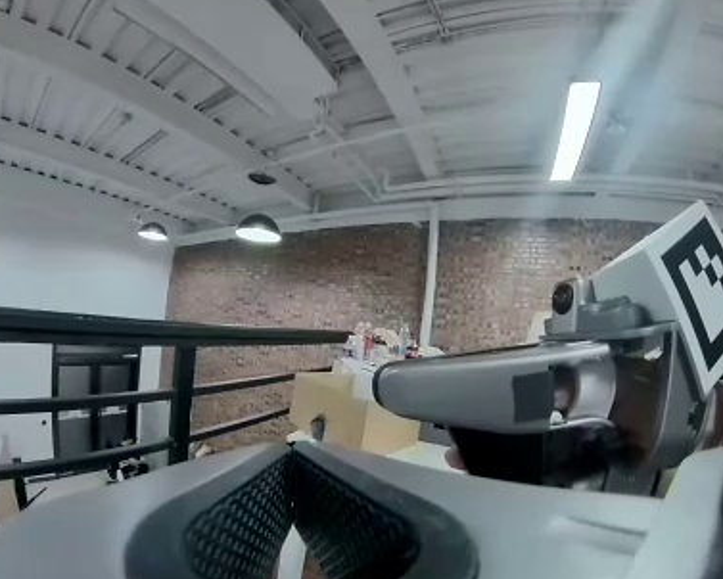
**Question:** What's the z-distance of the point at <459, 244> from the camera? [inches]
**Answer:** 138.9 inches

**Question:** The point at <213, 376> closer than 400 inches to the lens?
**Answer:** Yes

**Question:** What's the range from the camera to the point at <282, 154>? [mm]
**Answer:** 3324 millimeters

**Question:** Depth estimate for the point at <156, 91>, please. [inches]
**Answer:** 74.8 inches

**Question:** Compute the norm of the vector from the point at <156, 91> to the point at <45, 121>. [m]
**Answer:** 1.835 meters

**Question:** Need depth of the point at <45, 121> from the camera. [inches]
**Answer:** 72.9 inches

